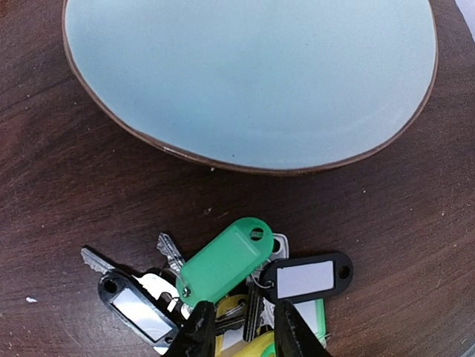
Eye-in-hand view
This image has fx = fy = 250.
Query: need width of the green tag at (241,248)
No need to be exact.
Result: 2 centimeters wide.
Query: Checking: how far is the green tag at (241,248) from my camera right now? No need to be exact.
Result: 10 centimeters from the camera.
